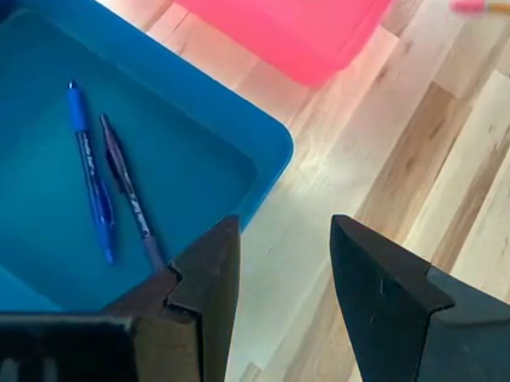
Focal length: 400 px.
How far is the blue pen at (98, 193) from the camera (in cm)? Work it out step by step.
Real size: about 13.7 cm
Edges: (74, 83), (113, 261)
Apparent size = sqrt((113 - 74)^2 + (261 - 83)^2) = 182 px
Depth = focal length * real size / apparent size = 400 * 13.7 / 182 = 30.1 cm
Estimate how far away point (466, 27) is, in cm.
37.2
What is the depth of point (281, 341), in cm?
28.1
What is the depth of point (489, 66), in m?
0.364
